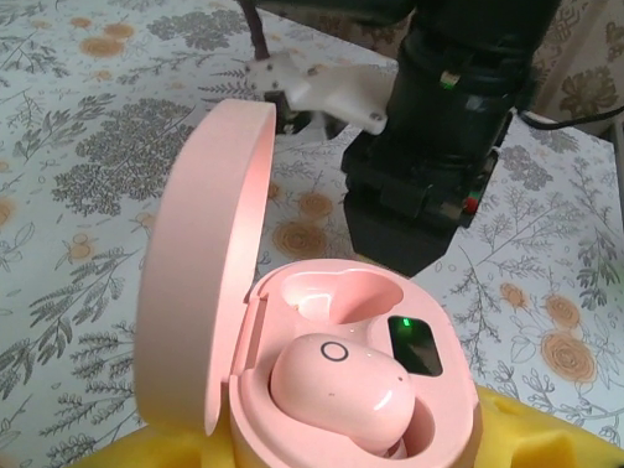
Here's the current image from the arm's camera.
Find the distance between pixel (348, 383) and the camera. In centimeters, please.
6.4 cm
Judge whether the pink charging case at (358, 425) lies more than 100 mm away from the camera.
No
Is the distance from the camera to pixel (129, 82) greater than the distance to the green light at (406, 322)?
Yes
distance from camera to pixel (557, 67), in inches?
22.8 in
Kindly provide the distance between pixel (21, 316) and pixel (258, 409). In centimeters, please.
25.9 cm
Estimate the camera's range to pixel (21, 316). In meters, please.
0.274 m
